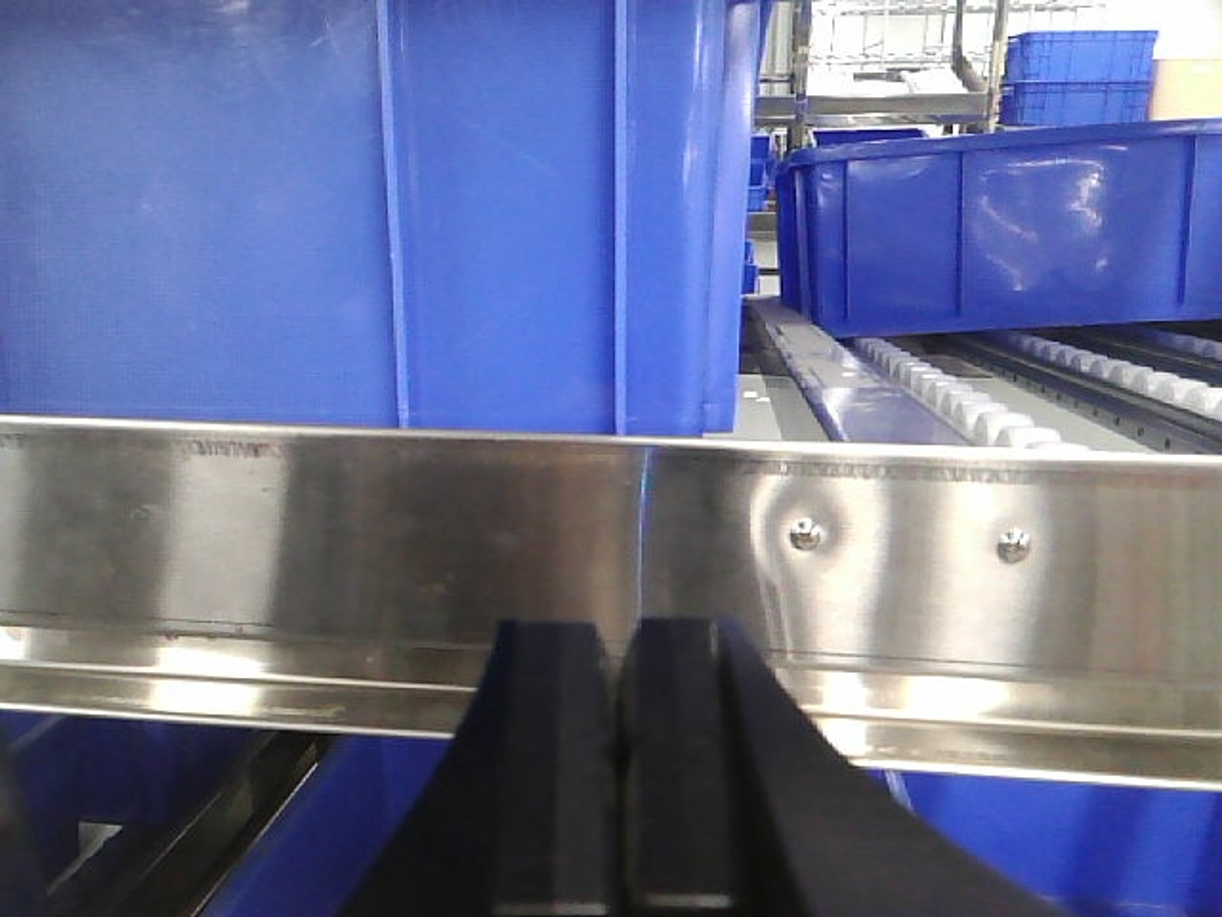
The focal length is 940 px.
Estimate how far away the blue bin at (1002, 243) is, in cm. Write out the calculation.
Physical size ≈ 16.3 cm
Edge pixels: (997, 135), (1007, 327)
Size in pixels = √((1007 − 997)² + (327 − 135)²) = 192 px
Depth = focal length × physical size / size in pixels = 940 × 16.3 / 192 = 79.8 cm
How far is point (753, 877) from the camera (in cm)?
7.5
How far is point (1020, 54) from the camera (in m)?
2.48
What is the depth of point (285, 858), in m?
0.66
